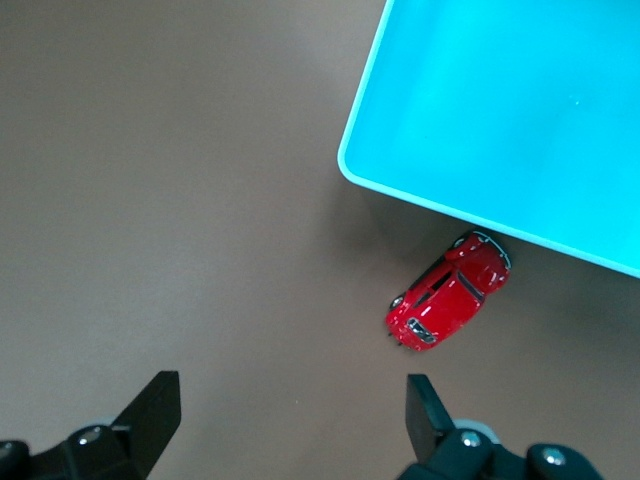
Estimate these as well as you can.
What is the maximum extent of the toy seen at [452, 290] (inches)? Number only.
4.3
